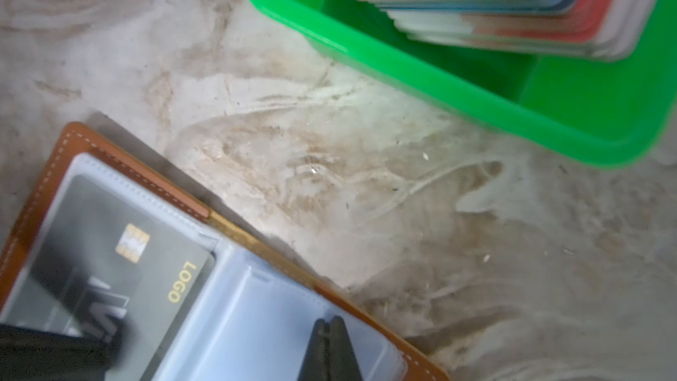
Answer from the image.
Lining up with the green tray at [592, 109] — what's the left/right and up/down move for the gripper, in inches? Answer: Right 2 in; up 3 in
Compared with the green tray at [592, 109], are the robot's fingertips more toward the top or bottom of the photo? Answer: Bottom
